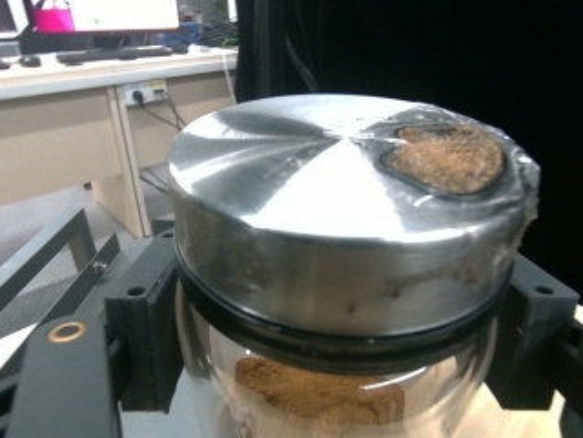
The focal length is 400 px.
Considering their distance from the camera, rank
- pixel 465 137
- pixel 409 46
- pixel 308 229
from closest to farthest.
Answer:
pixel 308 229 → pixel 465 137 → pixel 409 46

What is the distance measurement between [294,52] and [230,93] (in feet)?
2.154

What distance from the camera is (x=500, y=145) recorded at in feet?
0.238

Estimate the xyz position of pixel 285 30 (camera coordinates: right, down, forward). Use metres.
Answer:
(-0.022, -0.633, 1.318)

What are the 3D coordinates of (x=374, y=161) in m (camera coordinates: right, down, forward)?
(0.014, -0.010, 0.068)

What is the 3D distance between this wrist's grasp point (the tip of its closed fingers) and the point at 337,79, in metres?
1.238

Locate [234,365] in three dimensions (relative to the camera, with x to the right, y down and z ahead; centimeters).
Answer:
(-1.0, 2.5, 6.7)

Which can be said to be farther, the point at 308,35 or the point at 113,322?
the point at 308,35

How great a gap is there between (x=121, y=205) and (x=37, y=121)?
54.9 cm

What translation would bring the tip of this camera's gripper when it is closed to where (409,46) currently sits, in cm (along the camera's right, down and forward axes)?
(29.6, -45.4, 91.5)

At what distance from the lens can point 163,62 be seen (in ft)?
5.492

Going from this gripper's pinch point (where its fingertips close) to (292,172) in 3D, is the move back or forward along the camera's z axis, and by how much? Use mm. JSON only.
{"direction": "back", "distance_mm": 48}

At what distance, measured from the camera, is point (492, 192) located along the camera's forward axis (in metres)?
0.060

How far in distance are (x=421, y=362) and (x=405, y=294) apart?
0.54 inches

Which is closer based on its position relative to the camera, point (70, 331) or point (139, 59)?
point (70, 331)

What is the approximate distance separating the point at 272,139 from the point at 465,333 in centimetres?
4.7

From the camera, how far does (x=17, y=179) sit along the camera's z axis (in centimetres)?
142.3

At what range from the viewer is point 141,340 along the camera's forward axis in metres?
0.070

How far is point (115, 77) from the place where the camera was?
4.945ft

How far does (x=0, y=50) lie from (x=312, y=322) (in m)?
2.070

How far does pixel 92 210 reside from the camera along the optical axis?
209.0 centimetres

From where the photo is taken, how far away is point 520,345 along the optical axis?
0.074 metres

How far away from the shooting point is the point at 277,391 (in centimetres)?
6.4

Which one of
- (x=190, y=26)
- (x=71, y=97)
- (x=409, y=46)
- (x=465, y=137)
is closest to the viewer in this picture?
(x=465, y=137)

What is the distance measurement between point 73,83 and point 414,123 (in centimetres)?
163.6

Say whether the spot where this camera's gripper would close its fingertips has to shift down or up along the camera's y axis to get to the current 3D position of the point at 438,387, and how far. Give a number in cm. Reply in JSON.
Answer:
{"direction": "down", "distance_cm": 2.2}

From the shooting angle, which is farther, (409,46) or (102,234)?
(102,234)
